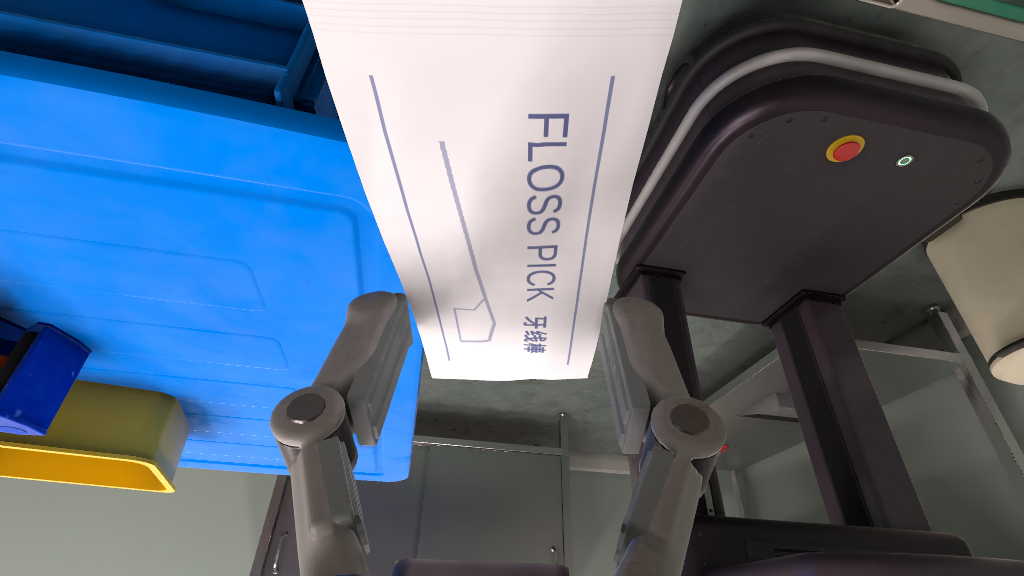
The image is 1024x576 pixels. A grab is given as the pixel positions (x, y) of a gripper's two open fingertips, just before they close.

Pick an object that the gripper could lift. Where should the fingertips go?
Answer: [[823, 160], [868, 138]]

